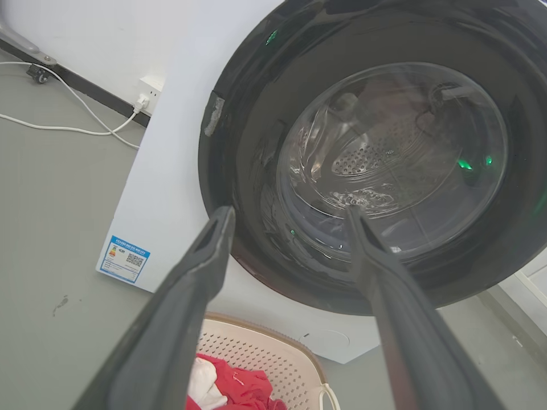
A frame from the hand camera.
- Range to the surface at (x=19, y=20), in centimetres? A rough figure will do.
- Around 86 centimetres.
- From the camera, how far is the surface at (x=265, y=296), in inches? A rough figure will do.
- Looks like 22 inches.
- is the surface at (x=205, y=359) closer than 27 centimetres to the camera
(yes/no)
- No
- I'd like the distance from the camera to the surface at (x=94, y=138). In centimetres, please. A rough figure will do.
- Depth: 87 centimetres.
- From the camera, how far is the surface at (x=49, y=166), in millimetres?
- Approximately 726 millimetres.
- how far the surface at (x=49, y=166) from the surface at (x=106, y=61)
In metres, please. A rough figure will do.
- It's about 0.42 metres.
